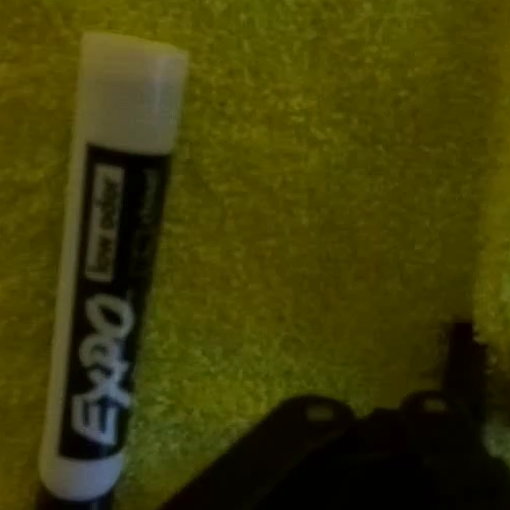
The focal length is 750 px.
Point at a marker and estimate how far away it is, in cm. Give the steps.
Pixel: (132, 69)
Edges: (56, 310), (142, 320)
Apparent span = √((142 - 56)² + (320 - 310)²) = 87 px
True span ≈ 1.5 cm
Depth = focal length × true span / apparent span = 750 × 1.5 / 87 = 12.9 cm
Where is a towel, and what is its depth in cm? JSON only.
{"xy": [509, 79], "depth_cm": 14.6}
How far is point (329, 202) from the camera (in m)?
0.152
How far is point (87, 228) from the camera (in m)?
0.134
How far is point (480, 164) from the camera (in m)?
0.151
